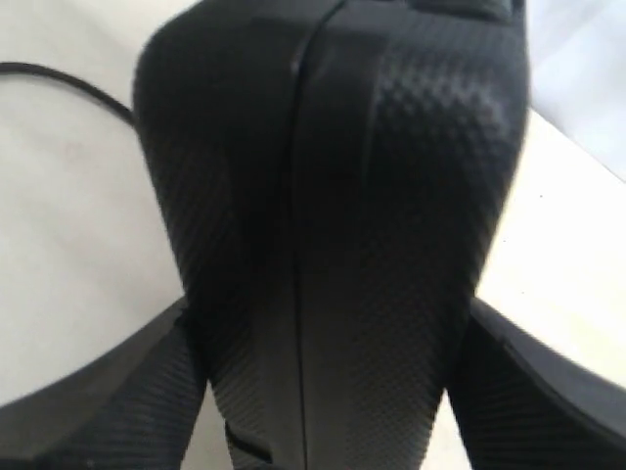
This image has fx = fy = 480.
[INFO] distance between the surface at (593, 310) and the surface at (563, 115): 0.246 m
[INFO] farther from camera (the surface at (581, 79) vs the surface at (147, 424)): the surface at (581, 79)
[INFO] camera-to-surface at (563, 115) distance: 0.569 m
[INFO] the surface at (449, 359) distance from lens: 0.096 m
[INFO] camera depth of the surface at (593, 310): 0.435 m
